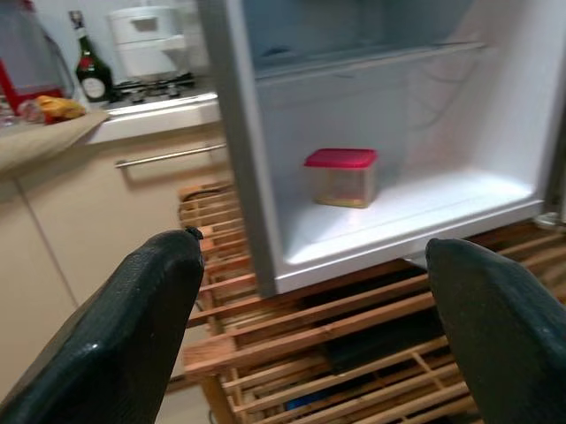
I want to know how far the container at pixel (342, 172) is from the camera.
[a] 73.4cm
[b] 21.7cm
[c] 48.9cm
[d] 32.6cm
c
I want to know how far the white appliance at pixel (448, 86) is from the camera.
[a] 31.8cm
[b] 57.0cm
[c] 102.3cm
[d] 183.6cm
b
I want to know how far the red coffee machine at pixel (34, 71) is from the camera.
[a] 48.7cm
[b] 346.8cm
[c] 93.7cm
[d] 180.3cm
c
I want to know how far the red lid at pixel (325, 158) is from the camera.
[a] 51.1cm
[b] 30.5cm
a
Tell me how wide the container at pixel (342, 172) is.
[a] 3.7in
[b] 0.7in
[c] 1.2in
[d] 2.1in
a
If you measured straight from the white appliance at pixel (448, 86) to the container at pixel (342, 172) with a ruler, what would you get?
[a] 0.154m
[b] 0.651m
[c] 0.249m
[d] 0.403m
c
